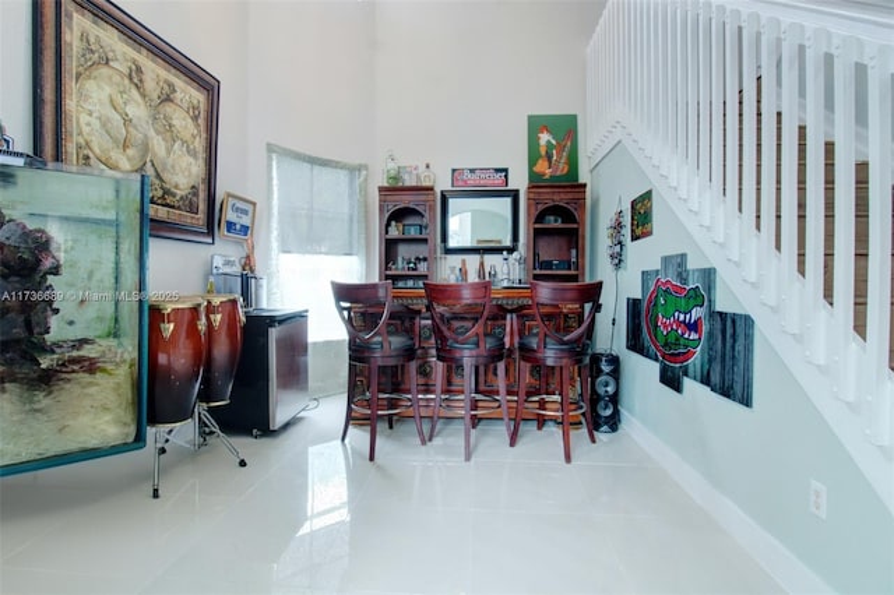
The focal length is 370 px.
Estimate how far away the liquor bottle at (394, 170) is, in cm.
371.9
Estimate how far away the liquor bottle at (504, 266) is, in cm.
375.4
